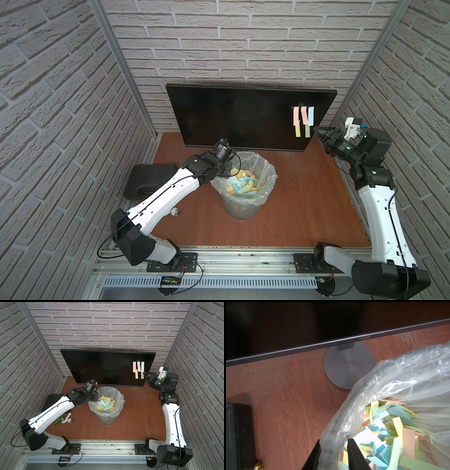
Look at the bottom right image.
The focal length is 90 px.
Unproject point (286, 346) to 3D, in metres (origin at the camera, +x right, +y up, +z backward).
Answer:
(-0.089, 0.064, -0.163)

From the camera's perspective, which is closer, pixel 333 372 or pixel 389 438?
pixel 389 438

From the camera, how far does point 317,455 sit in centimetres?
6.8

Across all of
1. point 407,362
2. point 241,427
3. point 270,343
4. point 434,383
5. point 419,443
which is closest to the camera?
point 407,362

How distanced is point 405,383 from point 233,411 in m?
0.406

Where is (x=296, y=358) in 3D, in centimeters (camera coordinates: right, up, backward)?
(-15.9, 9.9, -36.1)

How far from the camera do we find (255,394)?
1.068 ft

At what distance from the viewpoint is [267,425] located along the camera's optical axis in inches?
11.97

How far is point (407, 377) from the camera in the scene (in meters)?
0.109

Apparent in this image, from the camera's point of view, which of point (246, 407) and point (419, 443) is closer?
point (419, 443)

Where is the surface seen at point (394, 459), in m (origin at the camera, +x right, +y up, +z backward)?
(0.102, -0.124, -0.168)

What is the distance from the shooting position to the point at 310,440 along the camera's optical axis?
0.298 meters

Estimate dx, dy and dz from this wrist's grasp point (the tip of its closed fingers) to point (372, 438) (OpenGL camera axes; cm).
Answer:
(6.7, -4.3, -8.4)

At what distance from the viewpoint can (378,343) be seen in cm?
38.4

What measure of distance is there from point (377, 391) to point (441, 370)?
0.070m

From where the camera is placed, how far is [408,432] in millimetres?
177

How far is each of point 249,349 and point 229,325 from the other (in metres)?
0.038

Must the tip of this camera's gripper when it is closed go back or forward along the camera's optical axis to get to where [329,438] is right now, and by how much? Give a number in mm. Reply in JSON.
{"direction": "back", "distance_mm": 21}

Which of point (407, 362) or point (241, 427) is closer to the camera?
point (407, 362)

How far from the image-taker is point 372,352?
1.186 feet

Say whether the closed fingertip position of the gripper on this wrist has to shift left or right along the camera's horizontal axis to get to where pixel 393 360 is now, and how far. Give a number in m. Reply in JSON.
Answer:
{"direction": "right", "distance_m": 0.060}

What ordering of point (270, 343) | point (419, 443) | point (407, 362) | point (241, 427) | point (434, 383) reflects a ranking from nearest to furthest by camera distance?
point (407, 362) < point (434, 383) < point (270, 343) < point (419, 443) < point (241, 427)

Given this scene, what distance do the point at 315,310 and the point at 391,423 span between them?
0.223 metres

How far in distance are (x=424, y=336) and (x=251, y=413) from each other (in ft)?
2.359

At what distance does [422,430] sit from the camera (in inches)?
7.11

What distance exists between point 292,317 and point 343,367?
237 mm

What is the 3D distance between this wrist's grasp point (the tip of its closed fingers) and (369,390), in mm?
57
